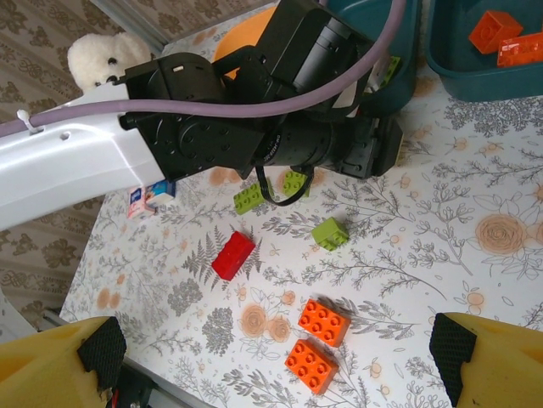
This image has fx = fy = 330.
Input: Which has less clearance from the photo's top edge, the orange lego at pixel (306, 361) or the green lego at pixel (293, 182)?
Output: The green lego.
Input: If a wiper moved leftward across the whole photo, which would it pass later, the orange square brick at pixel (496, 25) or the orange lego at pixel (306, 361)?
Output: The orange lego.
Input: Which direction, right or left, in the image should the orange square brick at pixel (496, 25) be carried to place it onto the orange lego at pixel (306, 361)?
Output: Left.
